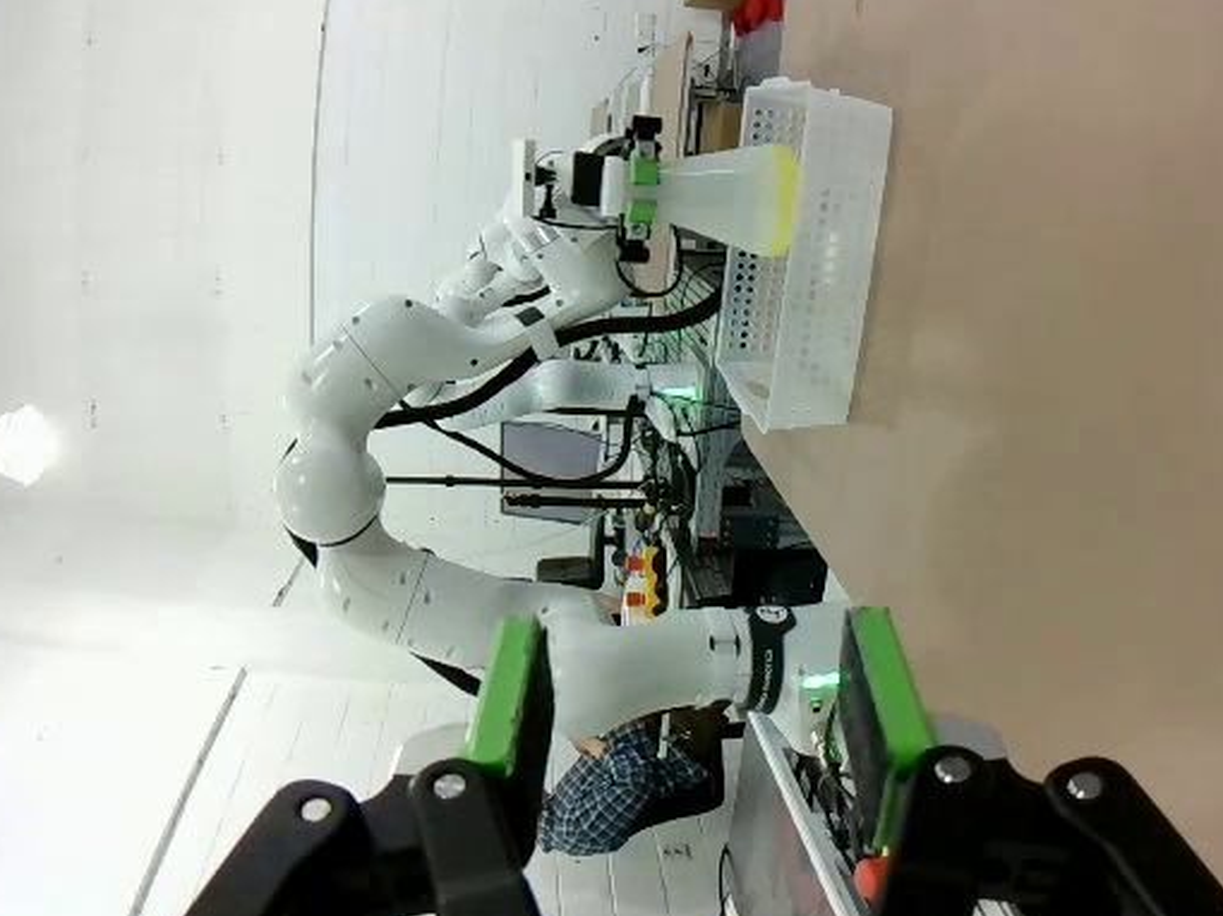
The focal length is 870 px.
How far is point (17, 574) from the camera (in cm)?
381.6
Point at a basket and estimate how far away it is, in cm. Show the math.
Location: (792, 317)
Opposite edges: (782, 427), (820, 91)
Size in pixels = sqrt((820 - 782)^2 + (427 - 91)^2) = 338 px
Real size ≈ 27.4 cm
Depth = focal length * real size / size in pixels = 870 * 27.4 / 338 = 70.5 cm
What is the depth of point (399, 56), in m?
3.819
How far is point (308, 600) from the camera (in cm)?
417.6
